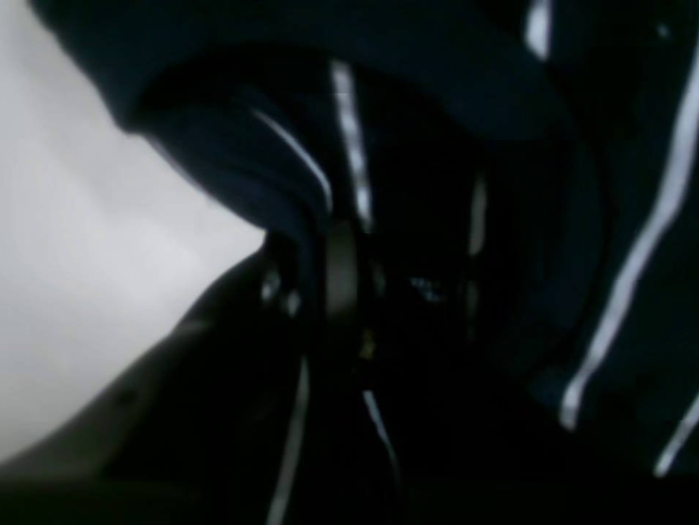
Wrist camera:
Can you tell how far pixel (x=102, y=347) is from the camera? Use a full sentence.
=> Pixel (x=102, y=347) has a depth from the camera of 13.8 centimetres.
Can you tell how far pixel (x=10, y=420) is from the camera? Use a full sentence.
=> Pixel (x=10, y=420) has a depth from the camera of 16.3 centimetres.
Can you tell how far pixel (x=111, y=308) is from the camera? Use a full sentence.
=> Pixel (x=111, y=308) has a depth from the camera of 13.1 centimetres.
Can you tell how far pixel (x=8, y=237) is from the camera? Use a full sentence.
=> Pixel (x=8, y=237) has a depth from the camera of 12.1 centimetres.
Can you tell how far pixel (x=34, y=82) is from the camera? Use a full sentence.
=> Pixel (x=34, y=82) has a depth from the camera of 9.9 centimetres.
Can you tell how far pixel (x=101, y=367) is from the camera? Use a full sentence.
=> Pixel (x=101, y=367) has a depth from the camera of 14.3 centimetres.
